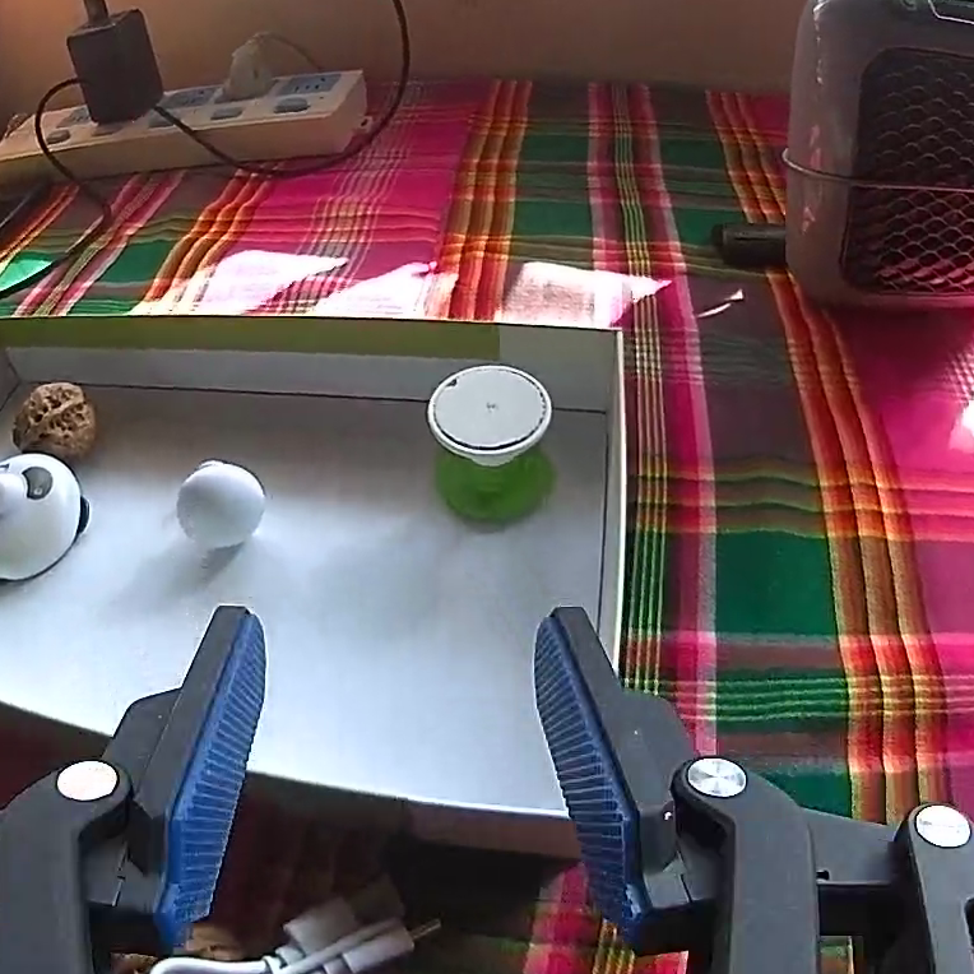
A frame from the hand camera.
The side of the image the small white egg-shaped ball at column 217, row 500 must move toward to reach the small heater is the right.
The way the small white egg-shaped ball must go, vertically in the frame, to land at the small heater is up.
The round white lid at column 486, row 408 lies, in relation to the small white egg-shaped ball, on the right side of it in the image.
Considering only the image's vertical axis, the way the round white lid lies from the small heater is down.
